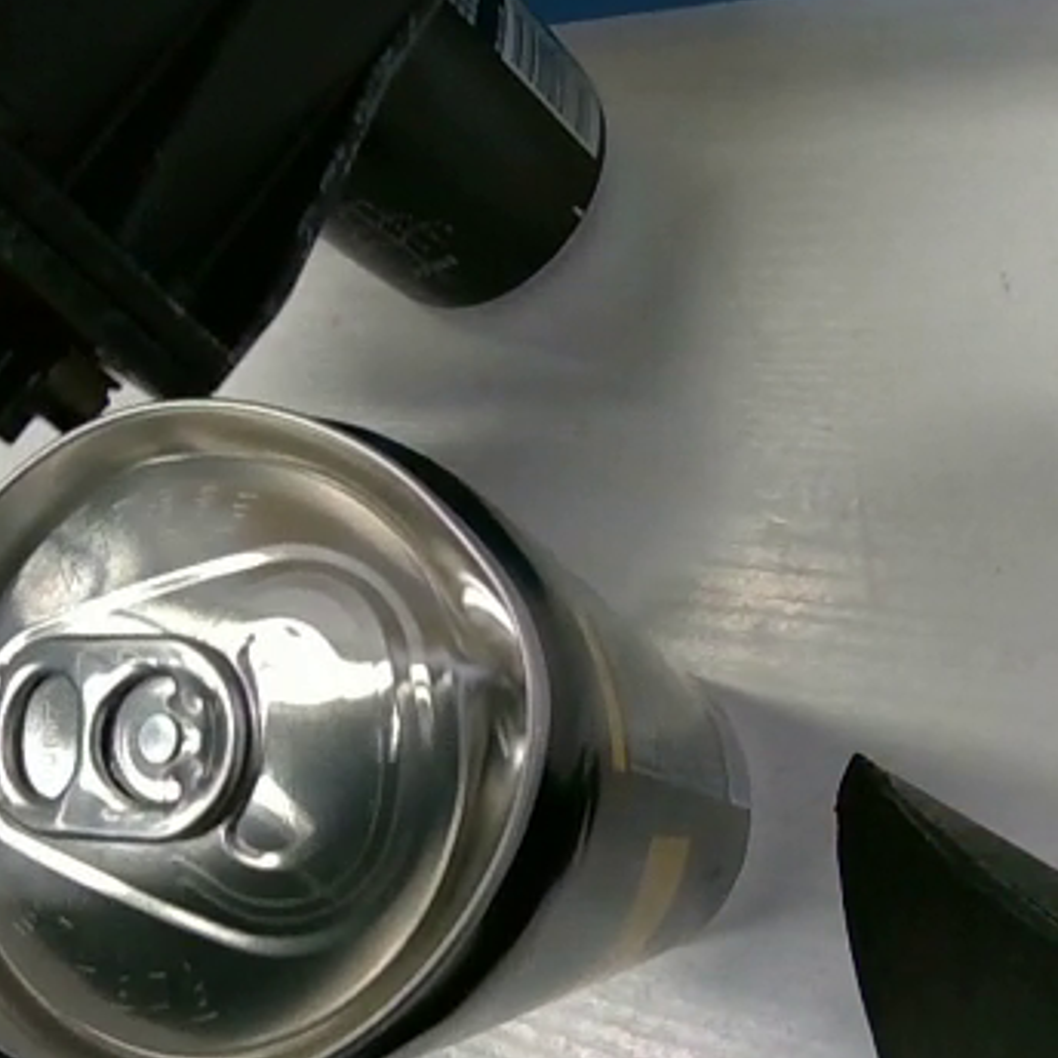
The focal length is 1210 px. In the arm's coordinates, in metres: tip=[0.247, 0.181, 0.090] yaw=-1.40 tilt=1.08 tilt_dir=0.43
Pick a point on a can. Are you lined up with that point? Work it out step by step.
Can: at (281, 782)
Where the gripper would land if lowered straight down: (486, 795)
Gap right in the picture: about 0.015 m (measured parallel to the ground, though from here the point appears left of the landing spot)
Gap up in the picture: about -0.001 m
Picture right, in the arm's axes = (cos(yaw), sin(yaw)) = (cos(-1.40), sin(-1.40)) = (0.170, -0.985)
Picture up, in the arm's axes = (-sin(yaw), cos(yaw)) = (0.985, 0.170)
Move = gap right * picture right + gap up * picture up = 0.015 * (0.170, -0.985) + (-0.001) * (0.985, 0.170) = (0.002, -0.015) m
Target = tip + move = (0.247, 0.181) + (0.002, -0.015) = (0.249, 0.166) m
Length of the move = sqrt(0.002^2 + (-0.015)^2) = 0.015 m
Lined up (within 0.02 m)? 0.015 < 0.02, so yes
